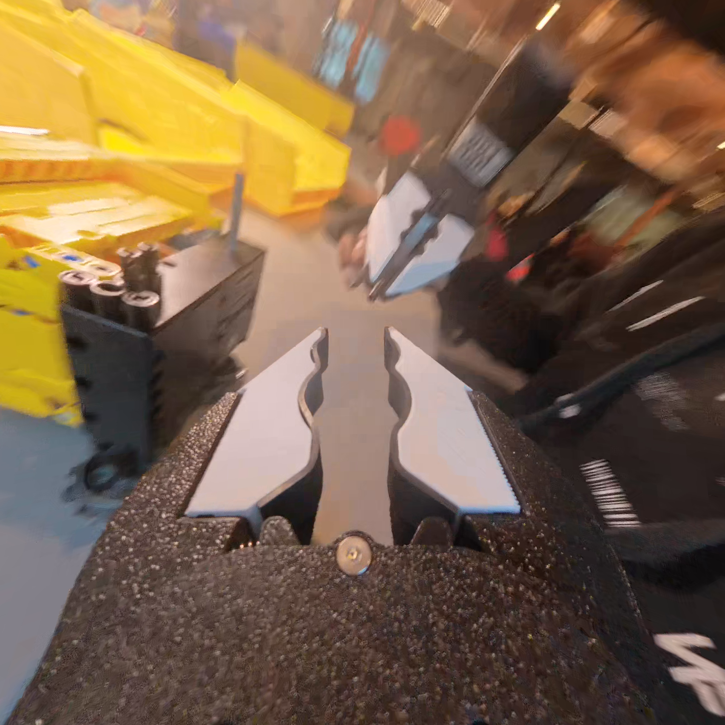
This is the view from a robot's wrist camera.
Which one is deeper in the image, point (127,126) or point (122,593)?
point (127,126)
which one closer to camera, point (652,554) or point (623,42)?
point (652,554)
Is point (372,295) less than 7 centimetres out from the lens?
no
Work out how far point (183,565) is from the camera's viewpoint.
about 5.4 centimetres
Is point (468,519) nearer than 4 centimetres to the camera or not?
no
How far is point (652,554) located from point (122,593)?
about 19.6 centimetres
